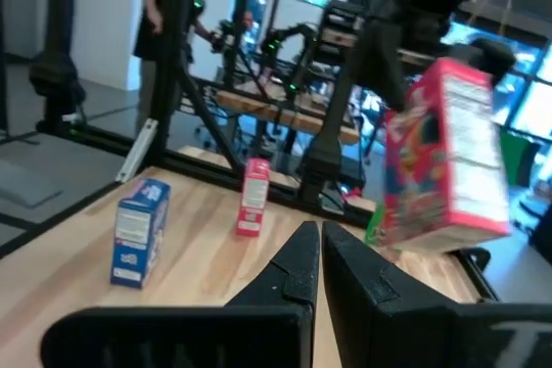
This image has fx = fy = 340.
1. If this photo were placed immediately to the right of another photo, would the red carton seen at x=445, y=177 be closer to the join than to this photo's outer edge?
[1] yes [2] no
[2]
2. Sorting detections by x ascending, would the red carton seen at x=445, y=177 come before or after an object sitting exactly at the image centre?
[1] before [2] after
[2]
